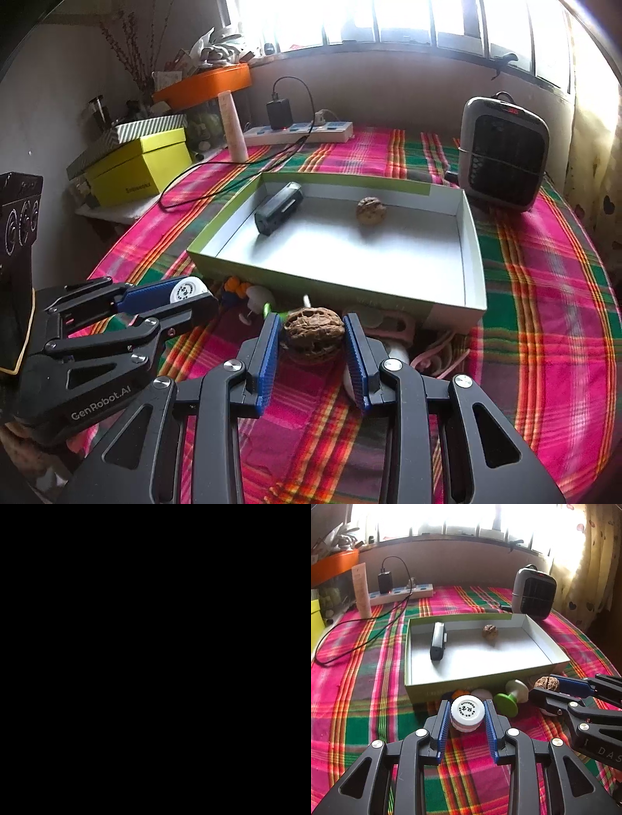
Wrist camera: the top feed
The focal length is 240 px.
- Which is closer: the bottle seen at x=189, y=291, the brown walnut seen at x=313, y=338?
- the brown walnut
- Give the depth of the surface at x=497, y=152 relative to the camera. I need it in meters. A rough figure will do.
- 0.18 m
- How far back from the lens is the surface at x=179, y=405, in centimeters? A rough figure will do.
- 6 cm
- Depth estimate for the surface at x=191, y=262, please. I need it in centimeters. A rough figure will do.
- 24 cm
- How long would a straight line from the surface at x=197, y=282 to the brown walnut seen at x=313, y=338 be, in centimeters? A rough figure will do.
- 9 cm
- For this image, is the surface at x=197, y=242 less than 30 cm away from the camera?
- yes
